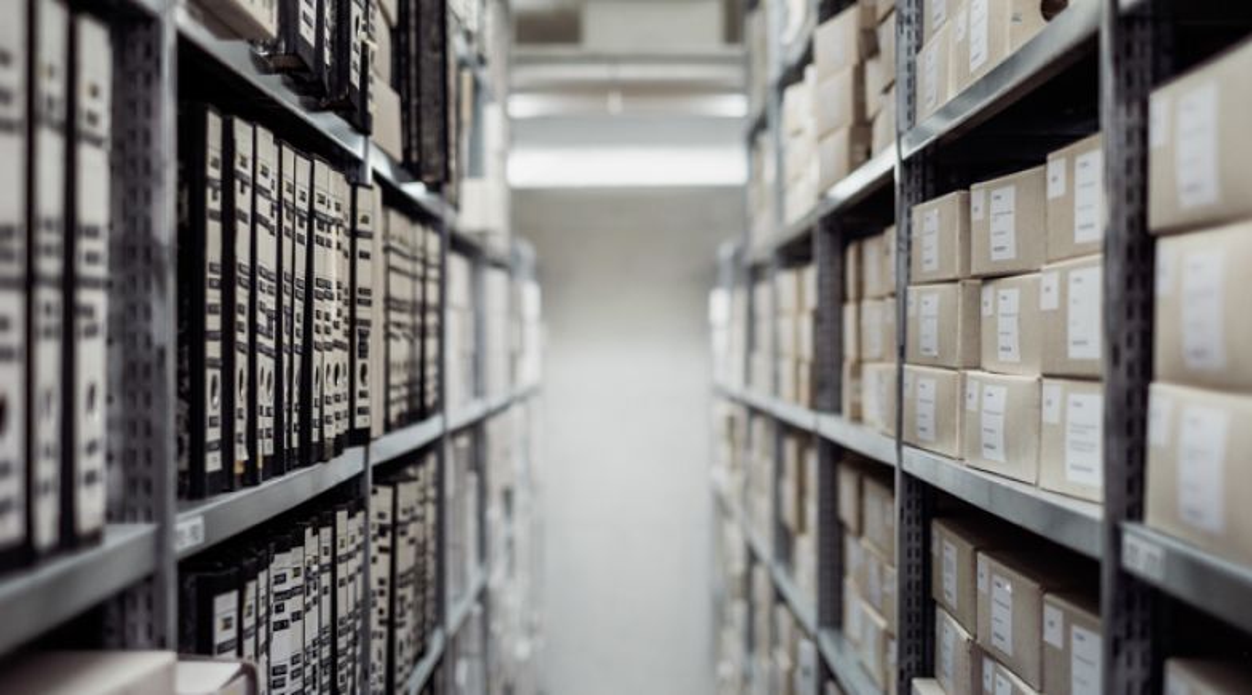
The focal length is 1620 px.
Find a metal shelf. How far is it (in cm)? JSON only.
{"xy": [1014, 500], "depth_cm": 148.6}
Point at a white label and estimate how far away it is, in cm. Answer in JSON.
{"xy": [1203, 467], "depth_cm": 120.5}
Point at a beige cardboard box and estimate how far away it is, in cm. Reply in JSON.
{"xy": [1075, 200], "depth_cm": 144.9}
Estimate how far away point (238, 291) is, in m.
1.430
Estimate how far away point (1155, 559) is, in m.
1.228
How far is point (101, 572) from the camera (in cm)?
116.1
